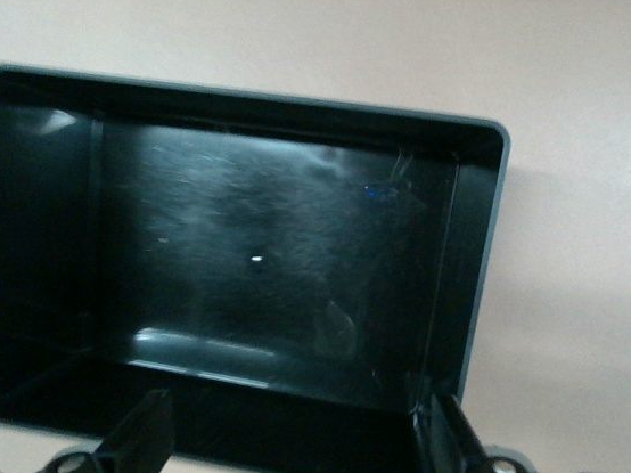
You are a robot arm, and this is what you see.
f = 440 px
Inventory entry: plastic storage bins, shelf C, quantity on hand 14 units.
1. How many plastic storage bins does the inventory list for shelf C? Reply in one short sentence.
The inventory lists 14 units on shelf C.
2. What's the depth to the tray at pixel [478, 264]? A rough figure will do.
Around 254 millimeters.
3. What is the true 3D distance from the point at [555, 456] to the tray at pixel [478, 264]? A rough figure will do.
Around 205 millimeters.
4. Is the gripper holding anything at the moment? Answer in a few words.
Nothing clearly visible.
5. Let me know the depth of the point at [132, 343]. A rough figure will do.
Around 384 millimeters.
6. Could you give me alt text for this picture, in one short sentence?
An open, empty-looking black container on a pale surface, seen from above a gripper.
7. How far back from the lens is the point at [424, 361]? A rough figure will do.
Around 343 millimeters.
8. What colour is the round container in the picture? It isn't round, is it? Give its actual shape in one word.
Rectangular
